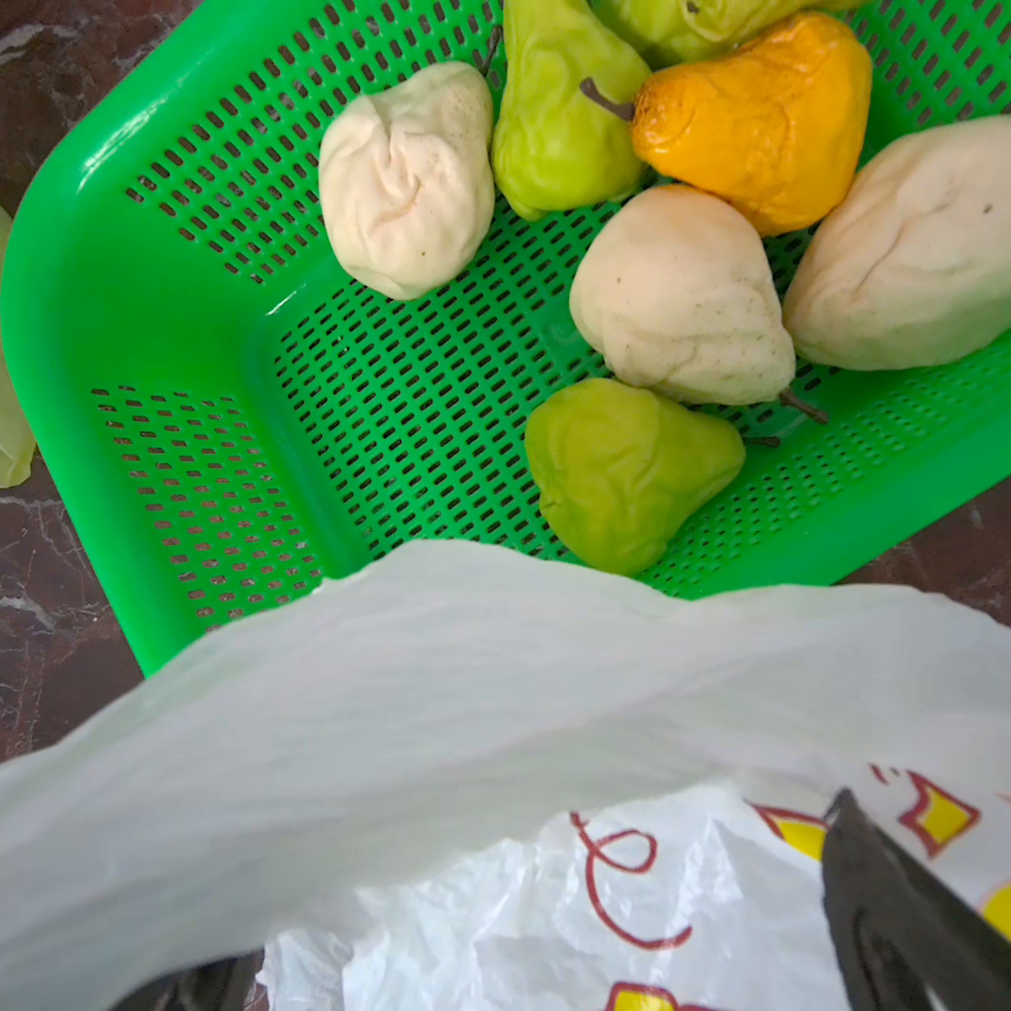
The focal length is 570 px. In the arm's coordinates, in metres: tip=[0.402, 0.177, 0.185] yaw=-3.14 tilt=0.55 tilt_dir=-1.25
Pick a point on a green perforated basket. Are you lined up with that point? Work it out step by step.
Green perforated basket: pixel (120, 289)
Spot straight below the gripper: (616, 648)
Gap right in the picture ≈ -0.203 m
Gap up in the picture ≈ 0.143 m
Picture right, in the arm's axes = (cos(yaw), sin(yaw)) = (cos(-3.14), sin(-3.14)) = (-1.000, -0.002)
Picture up, in the arm's axes = (-sin(yaw), cos(yaw)) = (0.002, -1.000)
Move = gap right × picture right + gap up × picture up = -0.203 × (-1.000, -0.002) + 0.143 × (0.002, -1.000) = (0.203, -0.143) m
Target = tip + move = (0.402, 0.177) + (0.203, -0.143) = (0.605, 0.034) m
Distance to move = √(0.203² + (-0.143)²) = 0.248 m
Lined up (within 0.02 m)? 0.248 ≥ 0.02, so no
